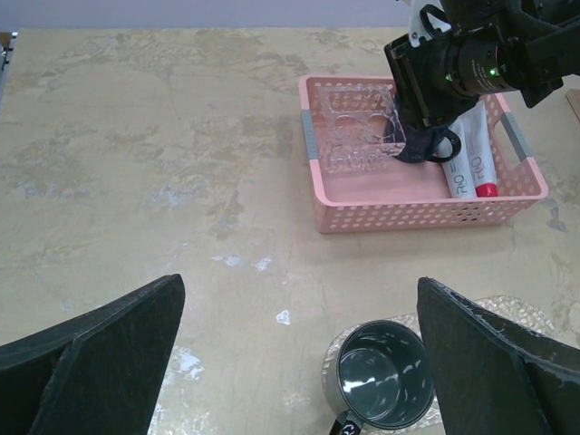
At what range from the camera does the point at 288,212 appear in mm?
513

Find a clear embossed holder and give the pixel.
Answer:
(353, 136)

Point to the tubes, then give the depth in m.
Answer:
[466, 168], 0.534 m

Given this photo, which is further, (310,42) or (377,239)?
(310,42)

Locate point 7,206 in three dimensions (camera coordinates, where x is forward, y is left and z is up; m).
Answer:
(0.489, 0.337, 0.013)

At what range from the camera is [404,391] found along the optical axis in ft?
1.222

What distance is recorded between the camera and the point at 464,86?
0.342 meters

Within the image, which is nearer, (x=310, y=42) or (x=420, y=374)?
(x=420, y=374)

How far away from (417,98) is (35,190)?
468mm

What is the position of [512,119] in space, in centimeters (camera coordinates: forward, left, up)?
(51.9, -30.9, 13.6)

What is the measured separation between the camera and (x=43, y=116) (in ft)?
1.844

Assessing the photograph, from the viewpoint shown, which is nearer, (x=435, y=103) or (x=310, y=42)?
(x=435, y=103)

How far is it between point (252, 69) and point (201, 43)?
101mm

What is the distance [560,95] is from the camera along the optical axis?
68.3cm

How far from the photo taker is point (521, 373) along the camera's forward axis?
0.070 metres

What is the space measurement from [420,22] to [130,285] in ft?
1.356

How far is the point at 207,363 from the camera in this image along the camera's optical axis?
0.415 metres

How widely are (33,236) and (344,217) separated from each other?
1.192 feet

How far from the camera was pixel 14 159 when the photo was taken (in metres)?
0.522
